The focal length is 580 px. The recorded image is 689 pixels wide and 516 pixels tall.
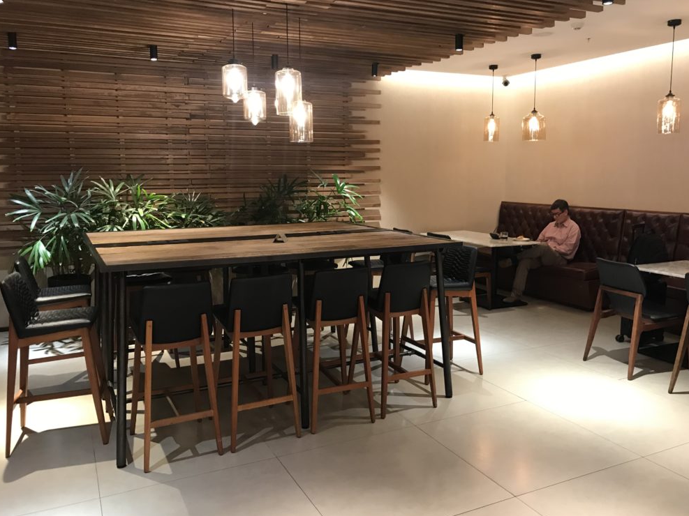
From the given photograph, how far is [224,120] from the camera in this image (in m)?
6.91

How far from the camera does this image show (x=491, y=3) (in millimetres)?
4237

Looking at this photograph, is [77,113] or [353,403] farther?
[77,113]

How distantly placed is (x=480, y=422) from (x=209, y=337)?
1765 millimetres

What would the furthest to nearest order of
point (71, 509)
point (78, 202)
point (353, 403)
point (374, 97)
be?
point (374, 97) → point (78, 202) → point (353, 403) → point (71, 509)

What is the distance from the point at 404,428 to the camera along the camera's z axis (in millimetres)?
3562

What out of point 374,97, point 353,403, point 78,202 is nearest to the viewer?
point 353,403

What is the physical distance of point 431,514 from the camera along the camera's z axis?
267 cm

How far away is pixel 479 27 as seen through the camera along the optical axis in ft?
16.2

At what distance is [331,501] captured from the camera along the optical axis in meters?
2.79

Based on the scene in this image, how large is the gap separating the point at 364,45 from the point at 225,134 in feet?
6.91

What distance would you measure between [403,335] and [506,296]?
2.97 metres

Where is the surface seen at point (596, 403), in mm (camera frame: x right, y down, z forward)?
(1701, 983, 3913)

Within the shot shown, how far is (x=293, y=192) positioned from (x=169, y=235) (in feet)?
8.64

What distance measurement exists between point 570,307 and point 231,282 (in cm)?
490

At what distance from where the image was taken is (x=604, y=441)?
3.36 meters

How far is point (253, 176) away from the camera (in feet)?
23.4

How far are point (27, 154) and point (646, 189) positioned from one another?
6.78 m

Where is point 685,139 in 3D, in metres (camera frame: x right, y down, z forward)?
(3.63, -1.27, 6.16)

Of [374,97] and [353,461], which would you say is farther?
[374,97]

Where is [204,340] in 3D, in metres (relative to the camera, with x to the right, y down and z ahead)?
(-0.77, 0.45, 3.20)

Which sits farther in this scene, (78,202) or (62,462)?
(78,202)

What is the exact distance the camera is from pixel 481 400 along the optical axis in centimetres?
399
